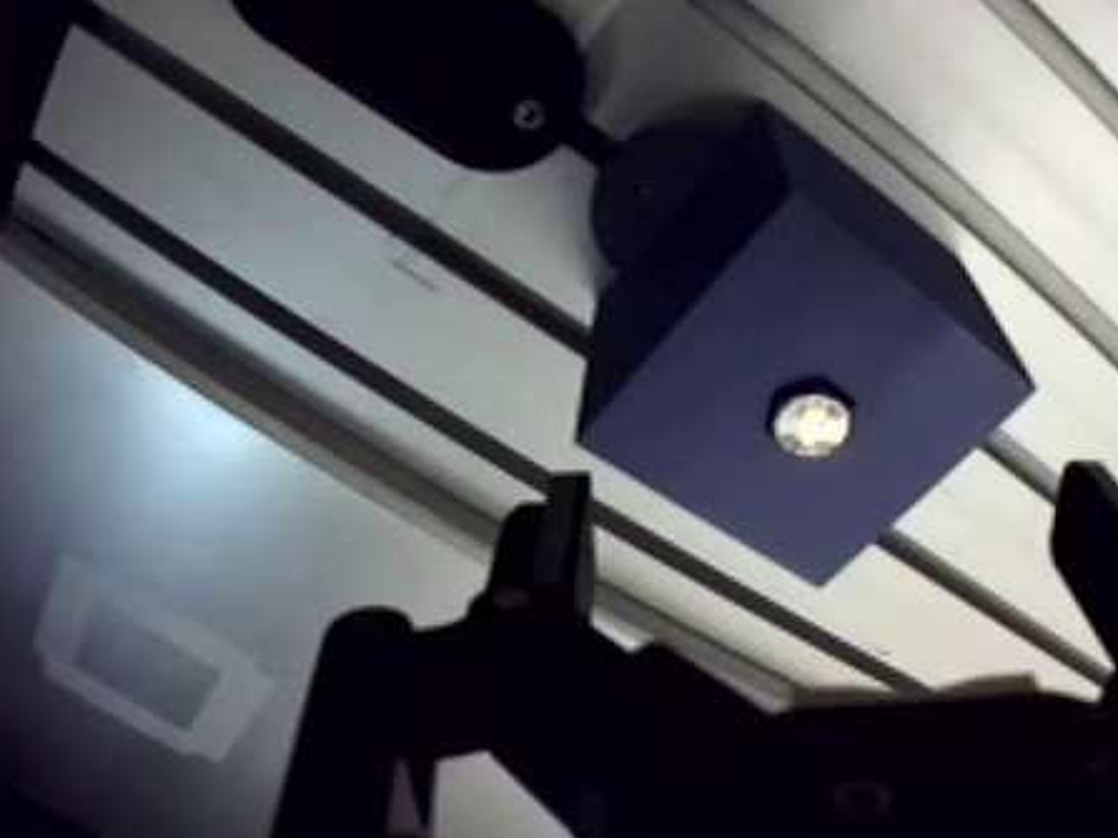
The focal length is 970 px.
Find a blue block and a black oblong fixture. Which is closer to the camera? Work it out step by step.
Blue block: pixel (705, 314), depth: about 19.6 cm
Black oblong fixture: pixel (392, 41), depth: about 22.1 cm
Comparison: 19.6 < 22.1
Answer: blue block
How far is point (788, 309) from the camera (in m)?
0.196
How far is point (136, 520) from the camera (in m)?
0.305
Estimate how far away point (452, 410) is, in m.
0.294
